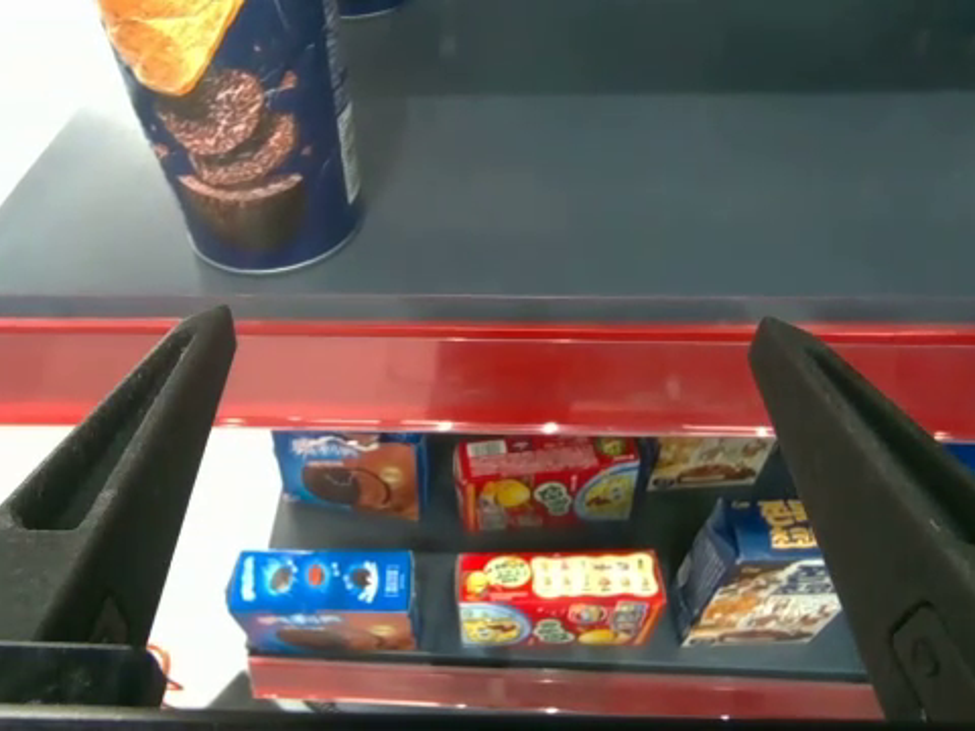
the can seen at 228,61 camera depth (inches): 7
